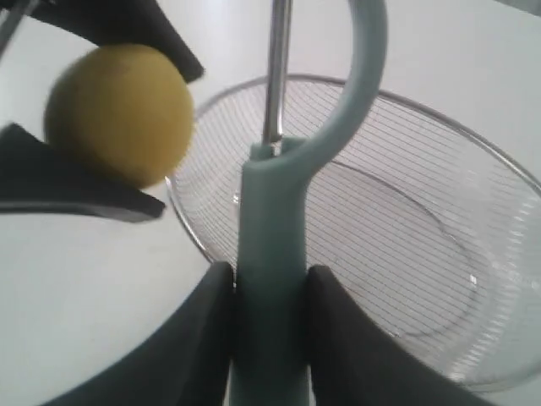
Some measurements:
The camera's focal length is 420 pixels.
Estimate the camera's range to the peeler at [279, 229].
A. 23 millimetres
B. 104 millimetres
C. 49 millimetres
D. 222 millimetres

B

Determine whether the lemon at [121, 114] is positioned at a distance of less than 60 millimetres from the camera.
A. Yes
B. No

B

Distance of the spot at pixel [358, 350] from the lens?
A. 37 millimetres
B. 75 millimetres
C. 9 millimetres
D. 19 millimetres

B

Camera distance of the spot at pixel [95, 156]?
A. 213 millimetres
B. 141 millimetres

B

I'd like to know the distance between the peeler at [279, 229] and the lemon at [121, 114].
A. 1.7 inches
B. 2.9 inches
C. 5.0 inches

B

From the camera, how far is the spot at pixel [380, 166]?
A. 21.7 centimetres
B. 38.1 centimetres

B

